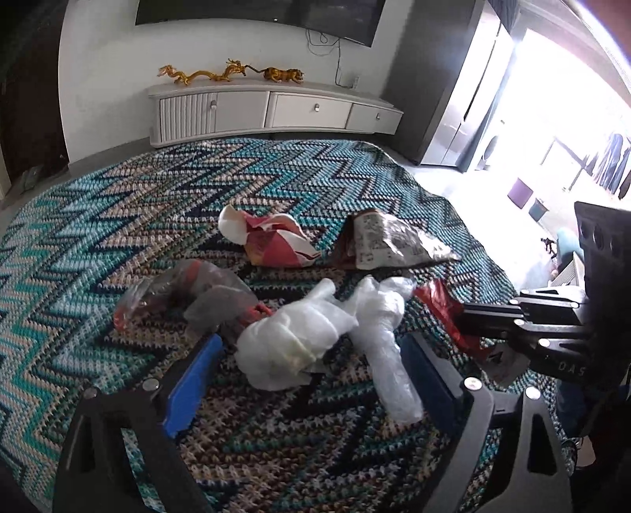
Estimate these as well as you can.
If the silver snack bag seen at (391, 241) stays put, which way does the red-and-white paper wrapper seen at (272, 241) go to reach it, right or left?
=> right
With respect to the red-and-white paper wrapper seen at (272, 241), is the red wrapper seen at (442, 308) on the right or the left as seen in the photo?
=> right
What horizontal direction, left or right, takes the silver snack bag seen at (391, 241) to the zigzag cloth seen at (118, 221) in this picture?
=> left
